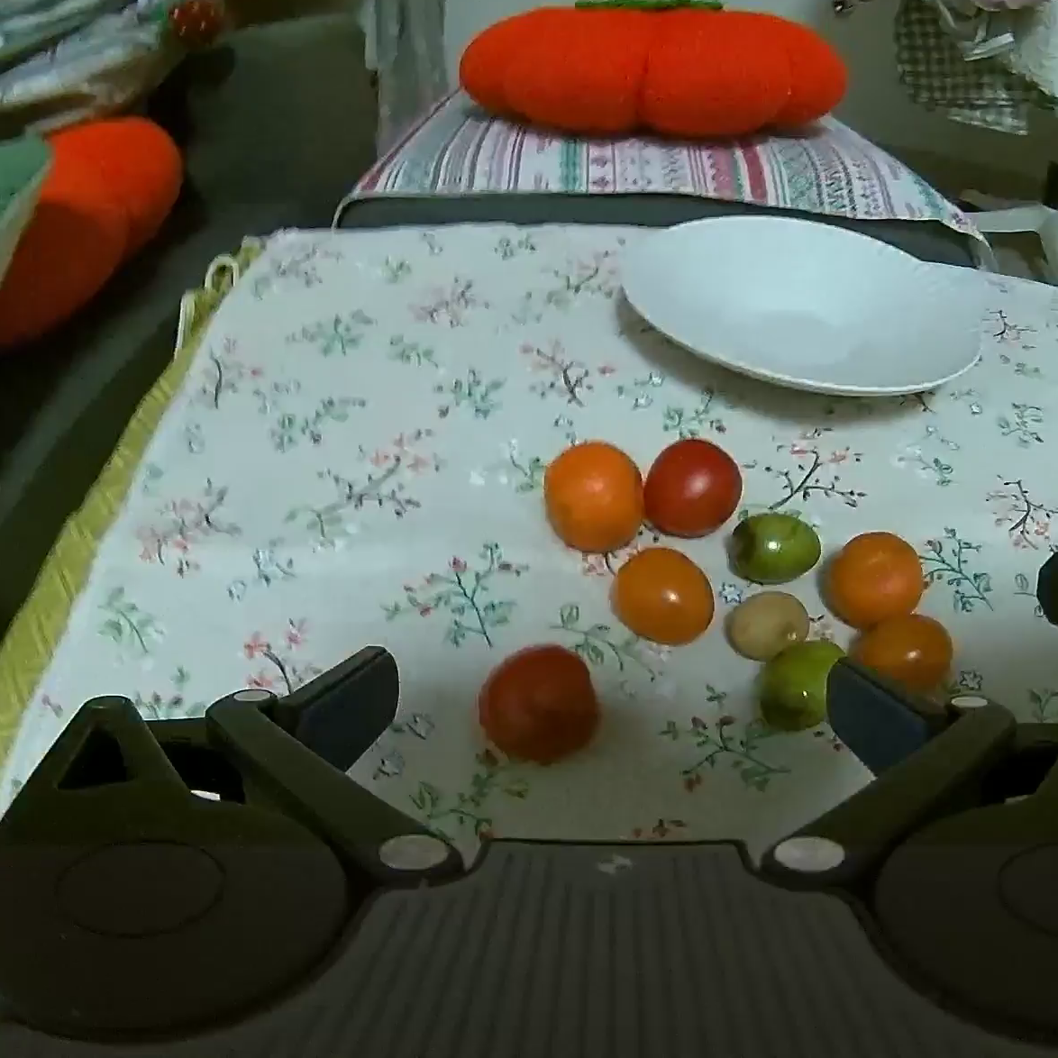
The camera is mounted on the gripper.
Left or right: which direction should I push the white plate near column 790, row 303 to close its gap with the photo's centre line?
Left
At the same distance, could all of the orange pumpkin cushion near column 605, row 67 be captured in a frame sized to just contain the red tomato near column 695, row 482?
No
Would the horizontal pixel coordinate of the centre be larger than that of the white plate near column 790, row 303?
No
